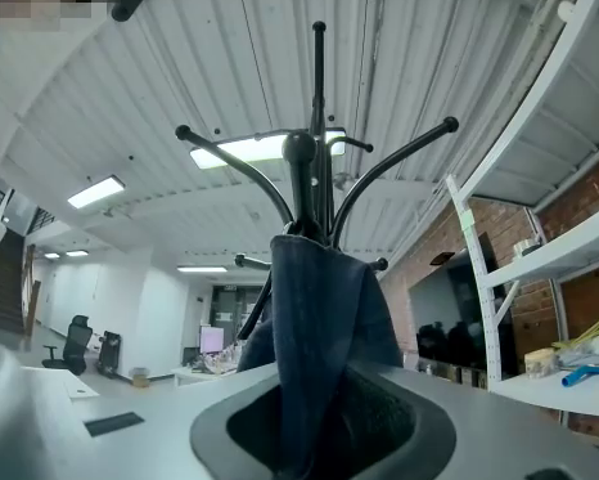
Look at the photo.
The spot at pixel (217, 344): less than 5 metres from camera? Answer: Yes
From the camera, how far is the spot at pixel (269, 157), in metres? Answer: 1.441 metres
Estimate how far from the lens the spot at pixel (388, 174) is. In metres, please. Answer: 1.950 metres
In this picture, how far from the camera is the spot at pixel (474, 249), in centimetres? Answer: 62.5 centimetres
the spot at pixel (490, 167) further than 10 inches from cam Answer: Yes
